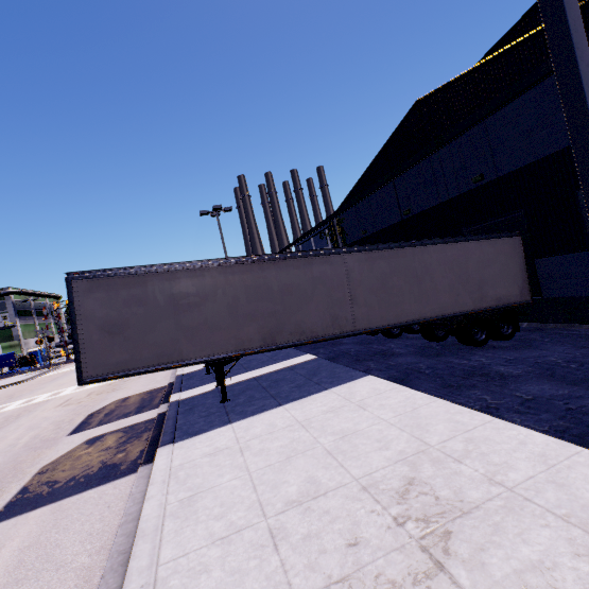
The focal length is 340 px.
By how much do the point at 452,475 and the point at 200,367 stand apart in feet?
46.1

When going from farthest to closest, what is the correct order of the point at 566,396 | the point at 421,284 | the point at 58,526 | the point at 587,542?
the point at 421,284
the point at 566,396
the point at 58,526
the point at 587,542

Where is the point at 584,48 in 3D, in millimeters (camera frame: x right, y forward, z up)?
(2324, 2666, 1976)

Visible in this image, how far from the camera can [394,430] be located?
5684 mm

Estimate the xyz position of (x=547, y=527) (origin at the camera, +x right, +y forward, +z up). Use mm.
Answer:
(2317, 3143, -2140)

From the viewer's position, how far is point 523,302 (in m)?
12.8

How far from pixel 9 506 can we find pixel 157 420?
12.0 feet

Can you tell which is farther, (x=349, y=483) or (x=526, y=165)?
(x=526, y=165)

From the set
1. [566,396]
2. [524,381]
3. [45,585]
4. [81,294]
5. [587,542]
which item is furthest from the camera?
[81,294]

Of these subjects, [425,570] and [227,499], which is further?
[227,499]

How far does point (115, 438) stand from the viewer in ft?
31.3

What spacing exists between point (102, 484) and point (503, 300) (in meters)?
13.4

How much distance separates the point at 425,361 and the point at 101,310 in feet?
32.7

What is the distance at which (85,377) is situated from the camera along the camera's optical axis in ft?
28.1

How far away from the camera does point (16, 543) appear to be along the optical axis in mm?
5449

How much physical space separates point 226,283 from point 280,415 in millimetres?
3996

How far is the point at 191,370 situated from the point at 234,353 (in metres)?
7.58

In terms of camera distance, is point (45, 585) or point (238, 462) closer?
point (45, 585)

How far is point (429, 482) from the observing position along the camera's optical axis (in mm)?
4165

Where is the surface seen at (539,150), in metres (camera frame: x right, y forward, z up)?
(8.63, 11.79, 5.09)

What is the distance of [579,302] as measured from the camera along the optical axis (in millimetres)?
11722

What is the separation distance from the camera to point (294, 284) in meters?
10.3

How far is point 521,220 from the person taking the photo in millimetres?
13217
